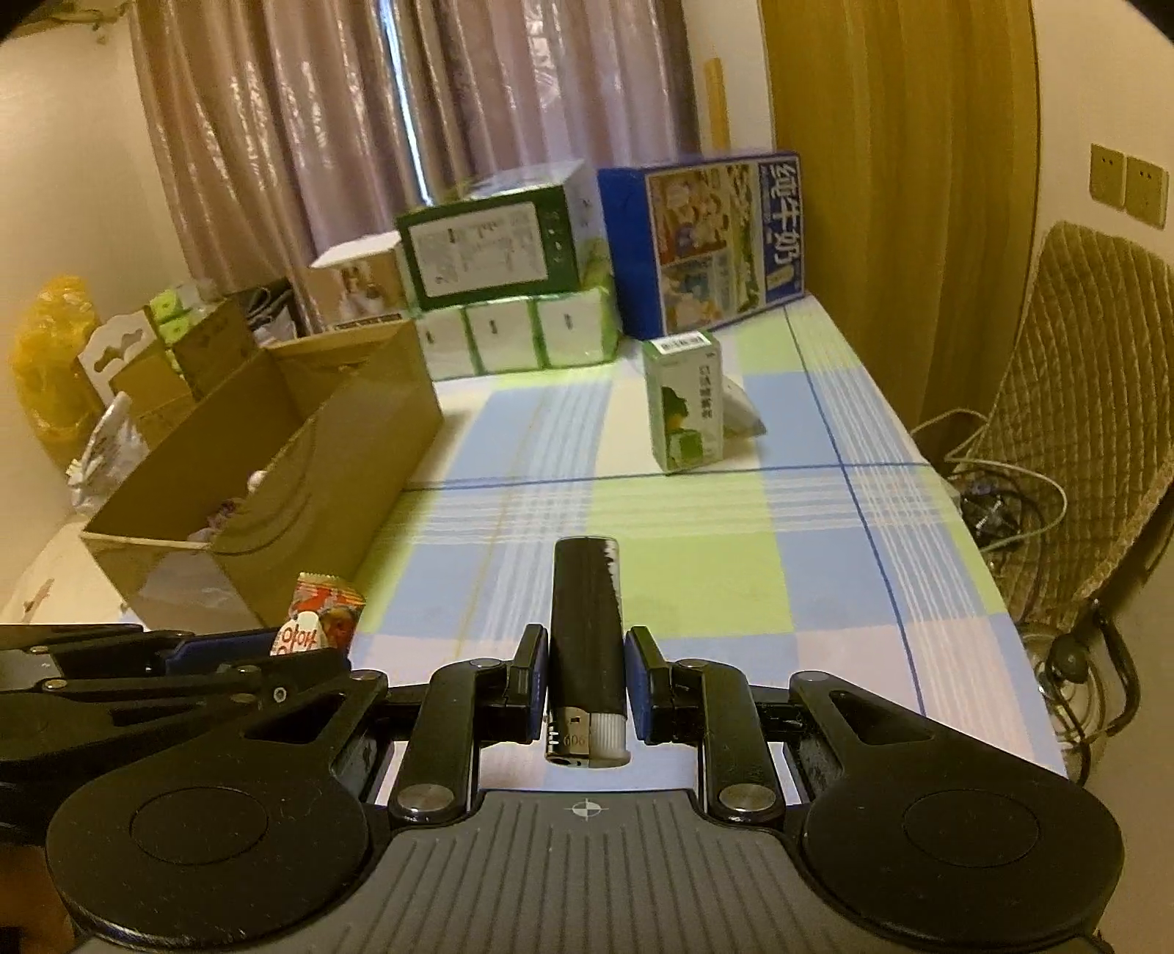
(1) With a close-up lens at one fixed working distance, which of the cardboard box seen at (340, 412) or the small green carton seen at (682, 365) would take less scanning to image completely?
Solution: The small green carton
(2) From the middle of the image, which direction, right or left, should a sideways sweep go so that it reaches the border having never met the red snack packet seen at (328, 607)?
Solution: Right
